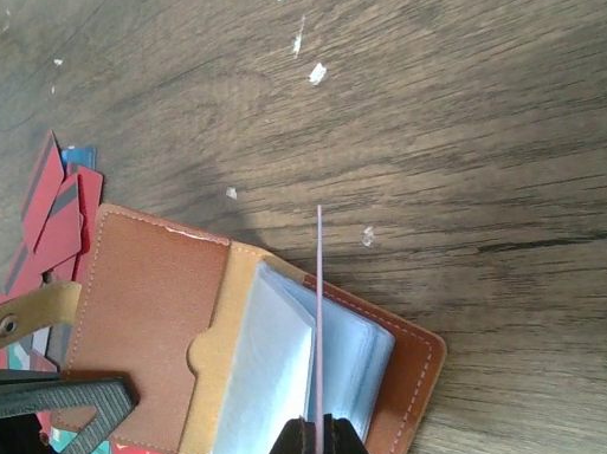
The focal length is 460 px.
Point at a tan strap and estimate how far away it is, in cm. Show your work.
Pixel: (50, 304)
Edge pixels: (28, 293), (40, 329)
Span in pixels = √((40 − 28)² + (329 − 293)²) = 38 px
Actual span ≈ 1.7 cm
Depth = focal length × actual span / span in pixels = 460 × 1.7 / 38 = 20.6 cm
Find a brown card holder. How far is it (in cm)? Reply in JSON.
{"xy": [155, 318], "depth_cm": 19.5}
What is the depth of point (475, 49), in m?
0.134
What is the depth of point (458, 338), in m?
0.138
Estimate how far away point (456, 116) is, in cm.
13.8
